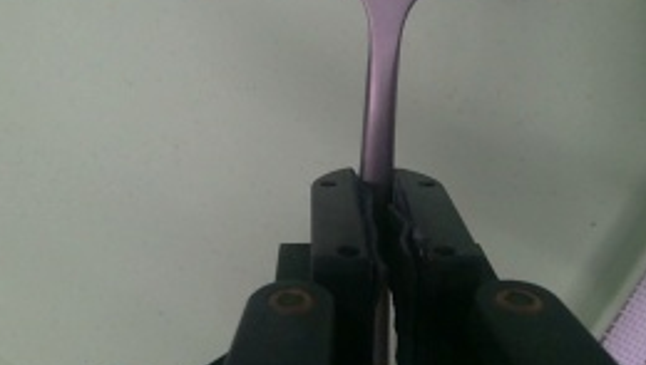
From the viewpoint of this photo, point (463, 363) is 7 cm away.
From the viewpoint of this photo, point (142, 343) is 18 cm away.
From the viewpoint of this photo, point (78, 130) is 18 cm away.
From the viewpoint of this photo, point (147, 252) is 18 cm away.
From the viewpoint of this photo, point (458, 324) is 7 cm away.
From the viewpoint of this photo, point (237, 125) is 17 cm away.
